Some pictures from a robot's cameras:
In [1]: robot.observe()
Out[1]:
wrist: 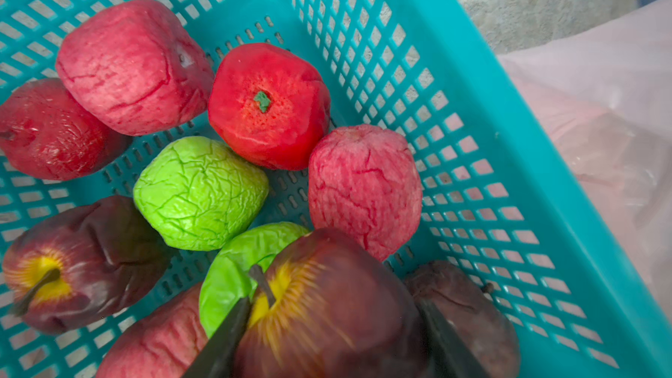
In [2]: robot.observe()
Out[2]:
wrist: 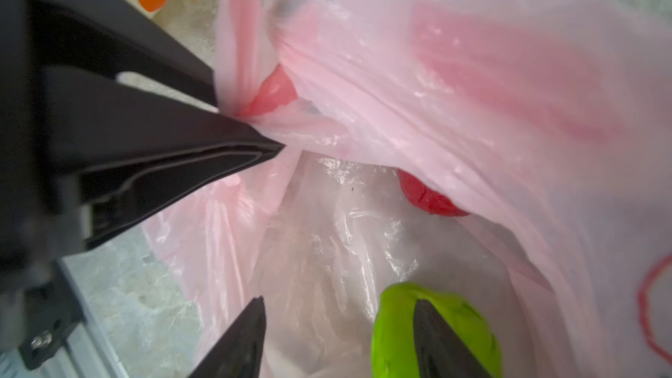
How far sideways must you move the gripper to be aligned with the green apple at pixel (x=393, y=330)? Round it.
right: 3 cm
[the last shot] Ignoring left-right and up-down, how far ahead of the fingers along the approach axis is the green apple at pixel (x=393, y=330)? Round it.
3 cm
